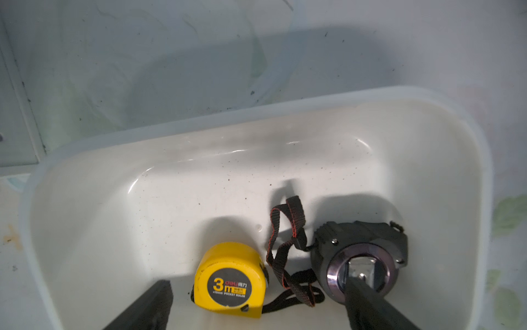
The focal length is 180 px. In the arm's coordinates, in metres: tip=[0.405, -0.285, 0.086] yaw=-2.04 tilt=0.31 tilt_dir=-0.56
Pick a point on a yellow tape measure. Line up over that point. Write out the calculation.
Yellow tape measure: pixel (229, 280)
Going straight down, the gripper lands at: (255, 226)
Gap right in the image ≈ -0.020 m
Gap up in the image ≈ -0.031 m
Image right, in the arm's axes = (cos(yaw), sin(yaw)) = (cos(-2.04), sin(-2.04)) = (-0.452, -0.892)
Image up, in the arm's axes = (-sin(yaw), cos(yaw)) = (0.892, -0.452)
Move = gap right · image right + gap up · image up = -0.020 · (-0.452, -0.892) + (-0.031) · (0.892, -0.452) = (-0.019, 0.032) m
Target = tip + move = (0.405, -0.285) + (-0.019, 0.032) = (0.386, -0.253) m
Distance to move = √((-0.019)² + 0.032²) = 0.037 m
Already lined up (within 0.02 m)? 0.037 ≥ 0.02, so no
